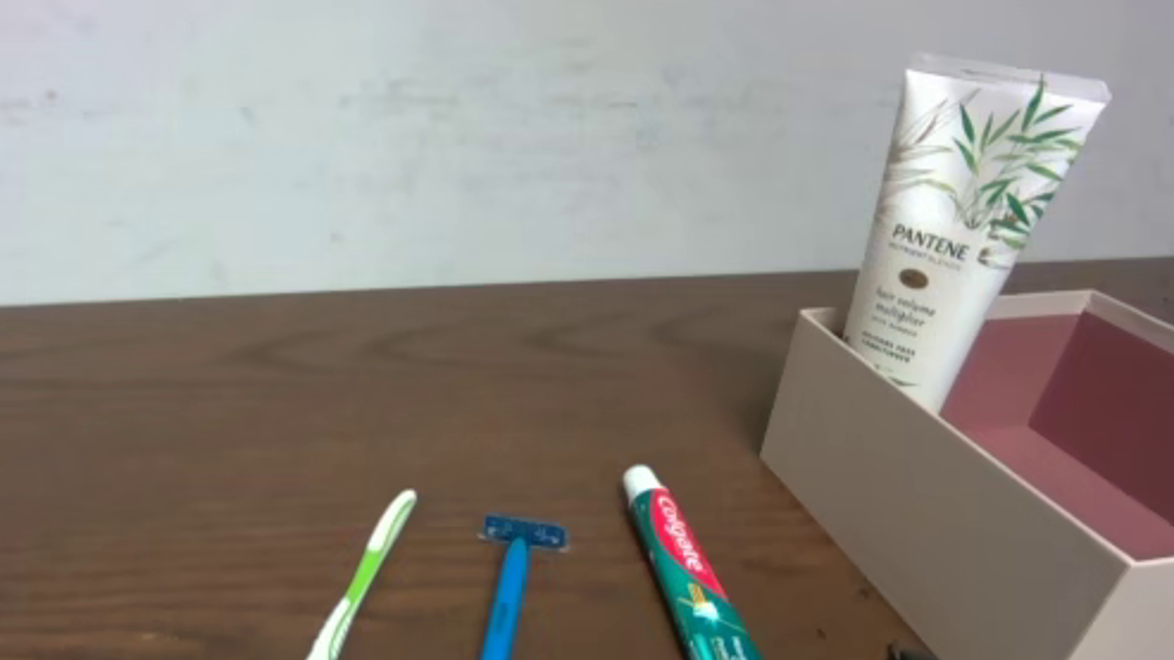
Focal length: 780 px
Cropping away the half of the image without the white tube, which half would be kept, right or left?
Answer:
right
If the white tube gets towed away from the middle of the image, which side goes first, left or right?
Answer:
right
